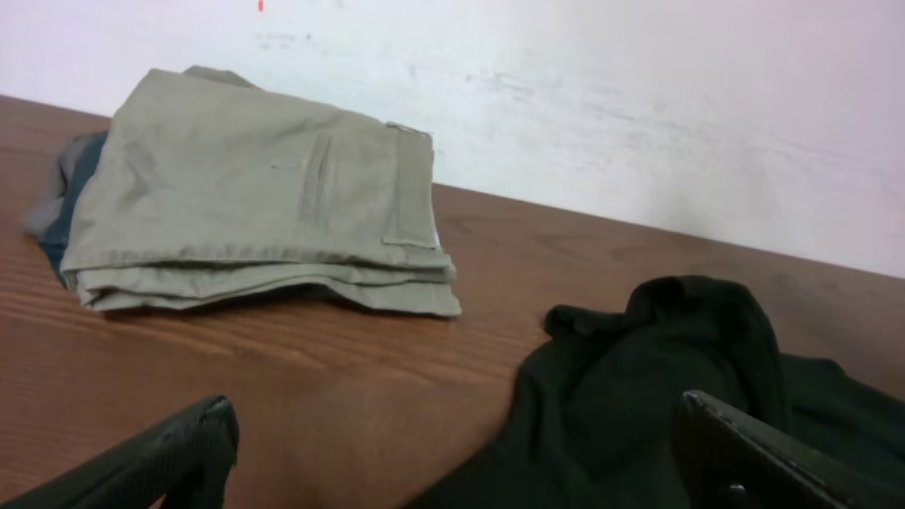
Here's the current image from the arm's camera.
Operator: To avoid the black garment at pixel x=580, y=453, does the gripper need to move down or up in the image?
Robot: up
Operator: In the picture, would the cloth at pixel x=252, y=195 be moved right or left to get to the black garment at pixel x=580, y=453?
Robot: right
Operator: If the robot picked up the black garment at pixel x=580, y=453, which way would it have to carry it in the image to reach the cloth at pixel x=252, y=195, down or up?
Robot: up
